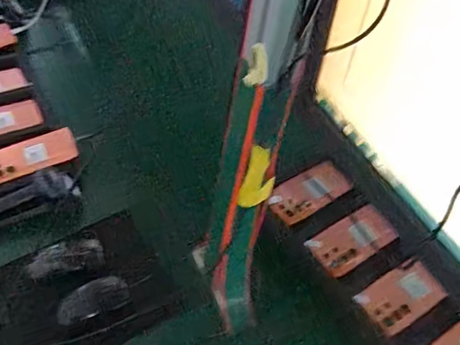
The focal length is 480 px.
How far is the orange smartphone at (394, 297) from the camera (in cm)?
74.1
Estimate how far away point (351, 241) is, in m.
0.801
